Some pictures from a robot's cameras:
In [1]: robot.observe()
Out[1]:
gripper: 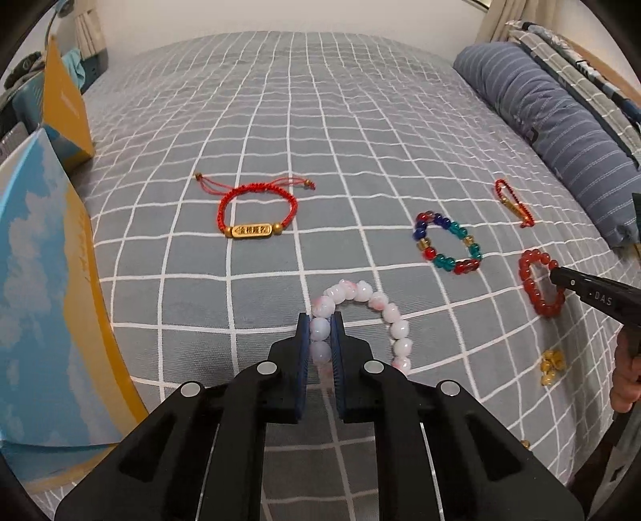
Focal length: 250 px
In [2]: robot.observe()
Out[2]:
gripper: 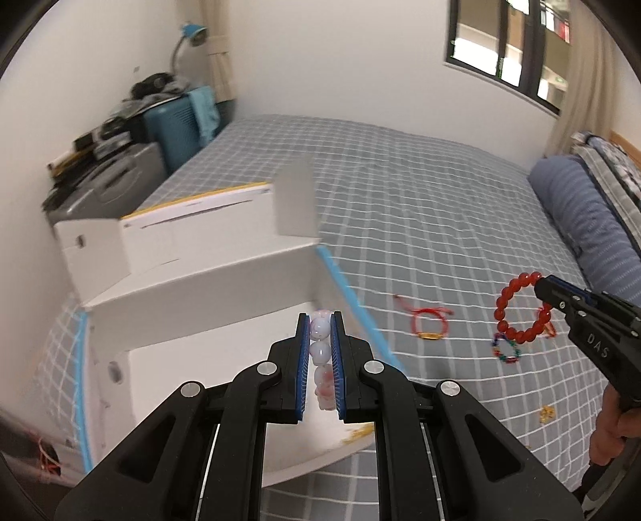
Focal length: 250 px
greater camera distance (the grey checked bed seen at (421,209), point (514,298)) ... the grey checked bed seen at (421,209)
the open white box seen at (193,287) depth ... 11 inches
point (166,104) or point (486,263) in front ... point (486,263)
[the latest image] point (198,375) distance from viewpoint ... 11 inches
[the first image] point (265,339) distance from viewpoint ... 5 inches
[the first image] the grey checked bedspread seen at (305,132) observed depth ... 11 inches
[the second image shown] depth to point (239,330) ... 14 inches
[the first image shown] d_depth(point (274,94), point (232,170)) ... 5 inches
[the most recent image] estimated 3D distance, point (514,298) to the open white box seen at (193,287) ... 23 inches
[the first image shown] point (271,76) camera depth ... 17 inches
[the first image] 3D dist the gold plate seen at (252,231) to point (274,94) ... 13 inches
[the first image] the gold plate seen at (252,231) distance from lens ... 7 inches
